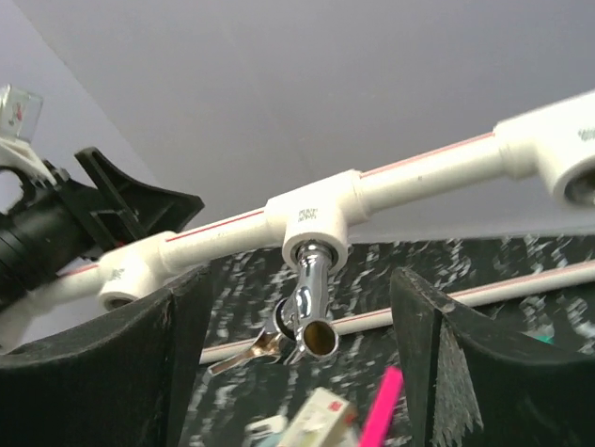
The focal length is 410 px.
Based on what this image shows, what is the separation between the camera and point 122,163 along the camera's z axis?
91.2 cm

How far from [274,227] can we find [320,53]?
0.439 m

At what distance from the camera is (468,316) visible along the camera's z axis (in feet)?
0.305

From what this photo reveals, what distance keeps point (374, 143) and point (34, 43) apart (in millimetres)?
661

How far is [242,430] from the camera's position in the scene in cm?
61.4

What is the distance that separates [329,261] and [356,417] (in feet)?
1.317

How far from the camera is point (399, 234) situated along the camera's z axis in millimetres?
770

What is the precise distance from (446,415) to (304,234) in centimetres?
14.9

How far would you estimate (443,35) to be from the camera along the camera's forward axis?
52.3 cm

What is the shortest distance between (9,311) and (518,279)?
1.927 feet

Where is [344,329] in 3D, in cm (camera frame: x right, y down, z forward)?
(7.6, 16.9, 64.3)

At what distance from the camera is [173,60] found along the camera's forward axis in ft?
2.390

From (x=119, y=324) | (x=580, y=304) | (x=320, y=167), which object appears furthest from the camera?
(x=320, y=167)

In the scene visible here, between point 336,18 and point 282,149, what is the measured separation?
25.9 centimetres

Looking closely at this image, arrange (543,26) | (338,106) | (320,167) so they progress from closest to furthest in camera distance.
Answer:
1. (543,26)
2. (338,106)
3. (320,167)

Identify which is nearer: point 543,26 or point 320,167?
point 543,26

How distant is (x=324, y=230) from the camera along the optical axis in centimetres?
22.5

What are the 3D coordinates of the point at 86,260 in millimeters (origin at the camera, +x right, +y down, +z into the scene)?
(-173, 30, 344)

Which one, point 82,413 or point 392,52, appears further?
point 392,52

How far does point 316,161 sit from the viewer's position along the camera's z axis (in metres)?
0.751

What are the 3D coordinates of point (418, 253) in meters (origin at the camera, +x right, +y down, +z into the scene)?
(0.218, 0.054, 0.718)

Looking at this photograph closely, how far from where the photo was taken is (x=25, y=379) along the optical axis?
0.056 meters
